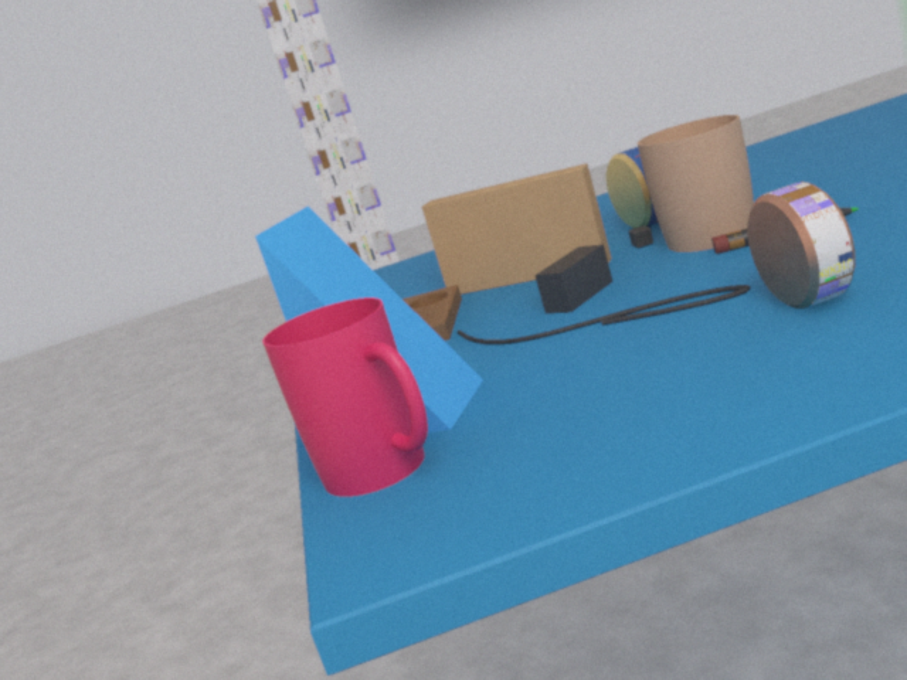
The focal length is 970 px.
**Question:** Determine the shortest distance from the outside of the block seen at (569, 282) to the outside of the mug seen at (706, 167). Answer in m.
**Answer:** 0.075 m.

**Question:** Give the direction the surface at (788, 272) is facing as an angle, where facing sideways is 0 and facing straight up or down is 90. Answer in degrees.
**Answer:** 0 degrees.

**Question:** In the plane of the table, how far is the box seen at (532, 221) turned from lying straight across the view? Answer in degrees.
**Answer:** 20 degrees.

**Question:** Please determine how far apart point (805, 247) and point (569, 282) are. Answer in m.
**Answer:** 0.235 m.

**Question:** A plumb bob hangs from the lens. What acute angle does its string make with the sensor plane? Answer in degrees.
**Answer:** 17 degrees.

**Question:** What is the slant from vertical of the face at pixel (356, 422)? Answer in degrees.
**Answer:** 3 degrees.

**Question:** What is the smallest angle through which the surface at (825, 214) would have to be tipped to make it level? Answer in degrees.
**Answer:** 53 degrees.

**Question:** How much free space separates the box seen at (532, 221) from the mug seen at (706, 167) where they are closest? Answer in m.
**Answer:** 0.050 m.

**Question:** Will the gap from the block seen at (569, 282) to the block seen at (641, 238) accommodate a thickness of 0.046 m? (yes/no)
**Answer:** Yes.

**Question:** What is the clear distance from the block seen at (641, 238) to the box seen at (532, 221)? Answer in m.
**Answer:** 0.029 m.

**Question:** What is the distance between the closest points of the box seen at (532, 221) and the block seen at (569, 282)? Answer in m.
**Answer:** 0.046 m.

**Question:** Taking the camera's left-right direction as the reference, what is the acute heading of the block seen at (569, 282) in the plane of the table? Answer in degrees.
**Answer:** 51 degrees.

